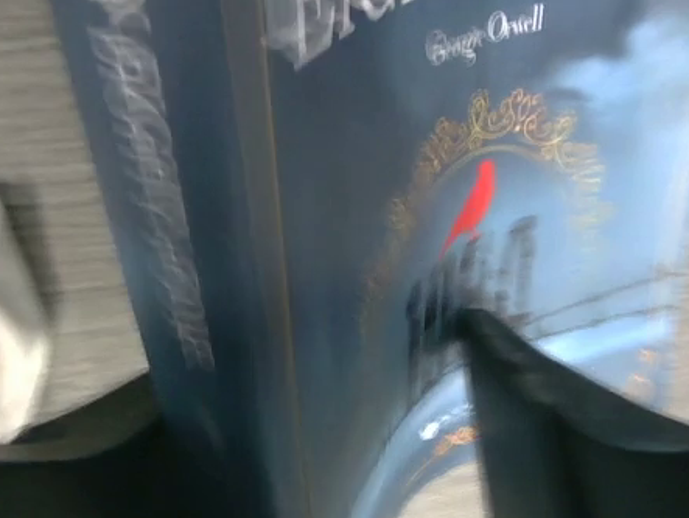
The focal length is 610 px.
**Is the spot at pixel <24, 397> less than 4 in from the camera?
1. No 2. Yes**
1. No

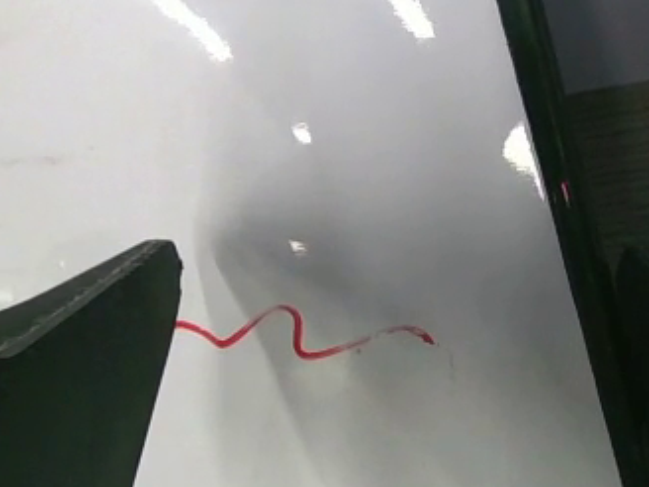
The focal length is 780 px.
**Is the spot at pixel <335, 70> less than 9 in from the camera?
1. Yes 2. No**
1. Yes

